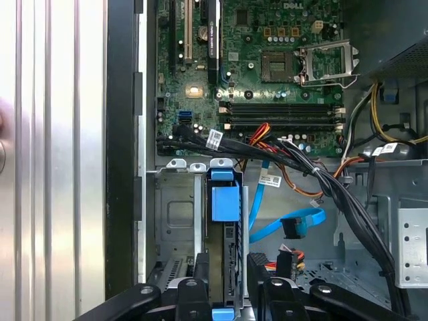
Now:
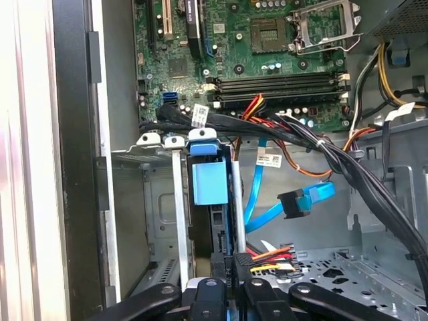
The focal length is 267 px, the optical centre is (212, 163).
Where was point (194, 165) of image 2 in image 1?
[213, 188]
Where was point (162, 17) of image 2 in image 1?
[184, 43]
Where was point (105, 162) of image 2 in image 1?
[141, 181]
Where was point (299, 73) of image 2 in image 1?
[302, 103]
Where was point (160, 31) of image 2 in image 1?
[180, 55]
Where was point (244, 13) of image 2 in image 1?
[256, 45]
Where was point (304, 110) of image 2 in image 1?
[303, 136]
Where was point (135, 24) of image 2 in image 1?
[158, 46]
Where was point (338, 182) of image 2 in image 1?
[327, 203]
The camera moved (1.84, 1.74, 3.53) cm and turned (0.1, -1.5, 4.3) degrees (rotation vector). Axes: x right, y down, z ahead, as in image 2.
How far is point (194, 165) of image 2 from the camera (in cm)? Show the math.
In image 1: (213, 188)
Lens distortion: small
With the camera's turn undone = (213, 188) rotated by (-0.1, 1.5, -4.3) degrees = (222, 188)
Shift in x = 222 − 194 = 28 px
Pixels from centre = 222 − 212 = 10 px
Depth = (focal length × move right − pixels from centre × move ahead) ÷ shift = (267 × 1.84 − 10 × 3.53) ÷ 28 = (491.28 − 35.3) ÷ 28 = 455.98 ÷ 28 = 16.3 cm
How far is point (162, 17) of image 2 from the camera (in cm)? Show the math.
In image 1: (184, 43)
Lens distortion: small
With the camera's turn undone = (184, 43) rotated by (-0.1, 1.5, -4.3) degrees = (182, 46)
Shift in y = 46 − 17 = 29 px
Pixels from centre = 46 − 163 = -117 px
Depth = (focal length × move down − pixels from centre × move ahead) ÷ shift = (267 × 1.74 − (-117) × 3.53) ÷ 29 = (464.58 − (-413.01)) ÷ 29 = 877.59 ÷ 29 = 30.3 cm
